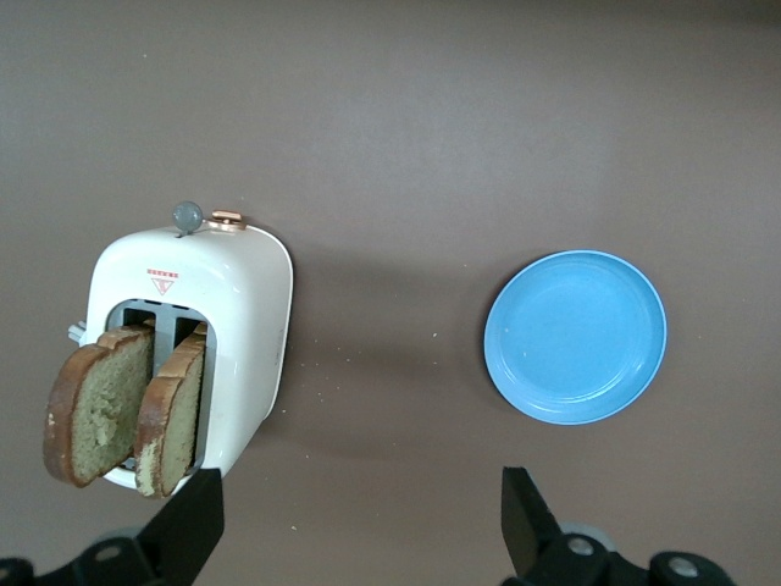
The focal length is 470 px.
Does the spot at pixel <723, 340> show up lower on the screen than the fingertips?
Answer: no
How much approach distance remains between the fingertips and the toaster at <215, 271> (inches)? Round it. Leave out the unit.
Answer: 8
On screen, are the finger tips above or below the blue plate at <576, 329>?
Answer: below
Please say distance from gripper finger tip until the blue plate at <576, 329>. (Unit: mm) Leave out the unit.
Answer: 424
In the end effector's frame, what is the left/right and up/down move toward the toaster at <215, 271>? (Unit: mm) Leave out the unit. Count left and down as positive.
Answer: (127, -65)
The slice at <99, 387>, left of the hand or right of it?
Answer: left
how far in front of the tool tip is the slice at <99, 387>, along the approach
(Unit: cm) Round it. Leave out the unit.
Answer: 16
